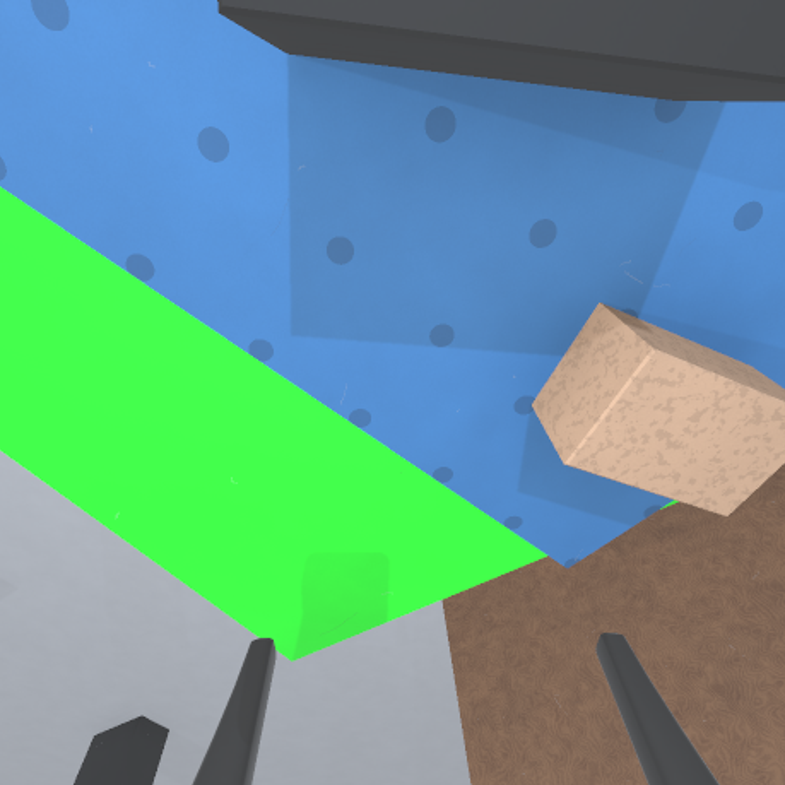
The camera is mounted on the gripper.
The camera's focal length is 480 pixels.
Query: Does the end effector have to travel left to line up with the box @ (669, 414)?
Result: No
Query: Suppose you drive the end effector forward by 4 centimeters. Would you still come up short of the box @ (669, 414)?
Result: Yes
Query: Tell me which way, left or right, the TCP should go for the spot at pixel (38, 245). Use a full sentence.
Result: With respect to the fingers, the spot at pixel (38, 245) is located on the left.
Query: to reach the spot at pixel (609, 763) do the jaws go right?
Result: Yes
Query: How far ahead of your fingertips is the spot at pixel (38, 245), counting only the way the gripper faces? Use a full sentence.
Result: The fingertips would draw even with the spot at pixel (38, 245) after a forward move of 9.9 centimeters.
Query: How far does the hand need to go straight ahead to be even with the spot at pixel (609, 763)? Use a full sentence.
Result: The remaining forward travel before the fingers are even with the spot at pixel (609, 763) is 11.6 centimeters.
